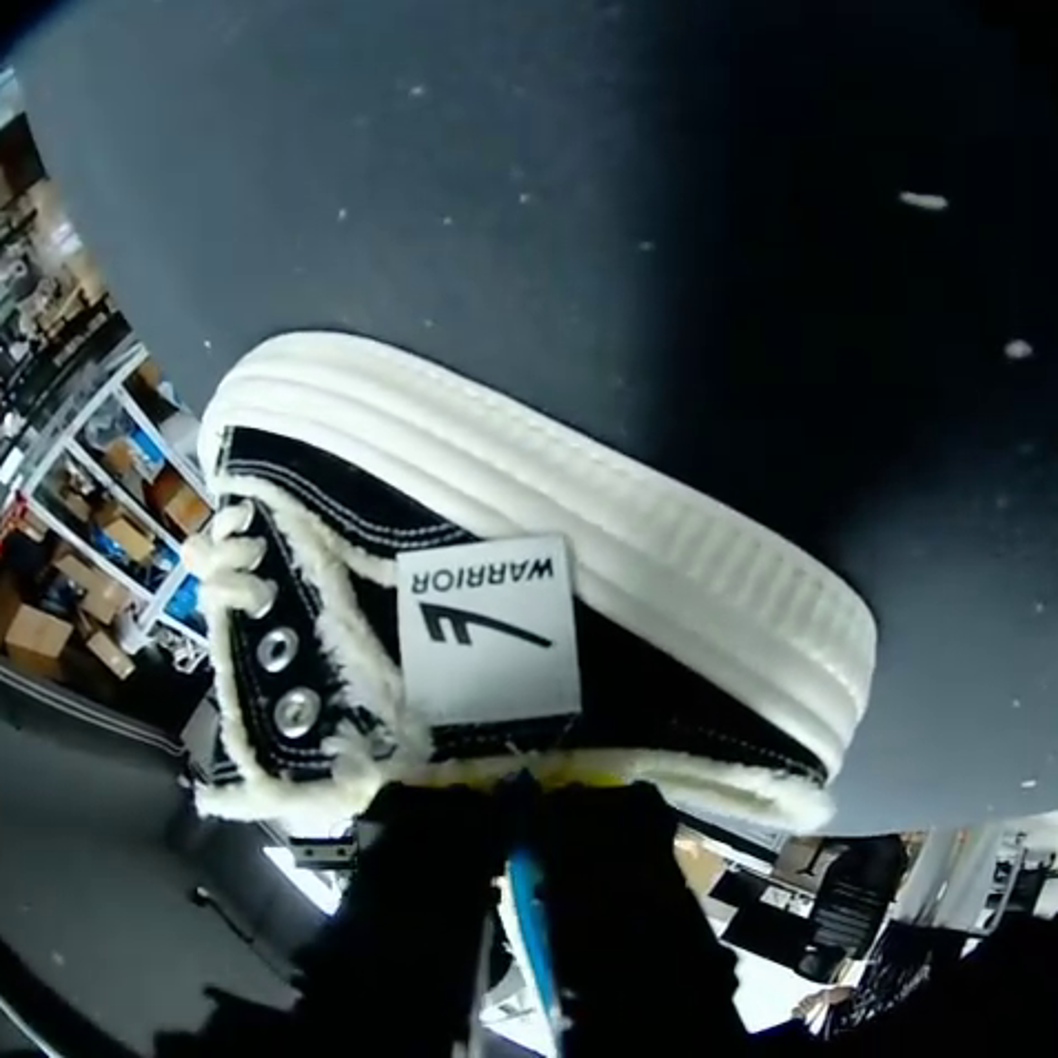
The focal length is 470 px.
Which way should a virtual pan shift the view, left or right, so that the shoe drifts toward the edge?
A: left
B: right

B

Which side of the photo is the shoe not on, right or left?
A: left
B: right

B

